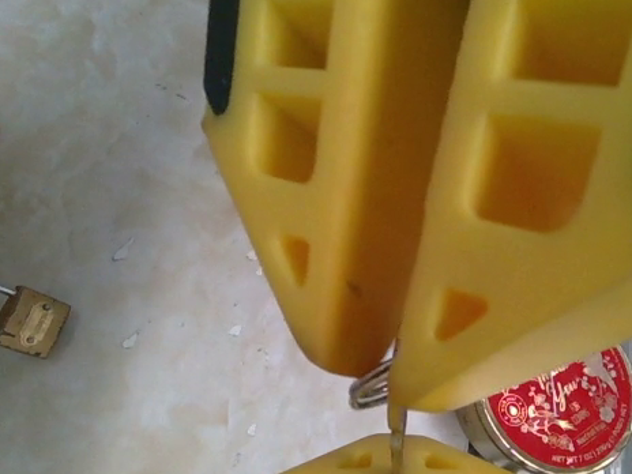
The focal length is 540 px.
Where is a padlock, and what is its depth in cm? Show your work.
Pixel: (29, 320)
Opposite edges: (2, 345), (20, 287)
Span in pixels = sqrt((20 - 2)^2 + (345 - 287)^2) = 61 px
True span: about 2.9 cm
Distance from the camera = focal length * true span / span in pixels = 540 * 2.9 / 61 = 25.7 cm
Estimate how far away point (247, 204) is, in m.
0.068
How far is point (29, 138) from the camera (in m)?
0.314
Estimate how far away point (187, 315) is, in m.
0.298
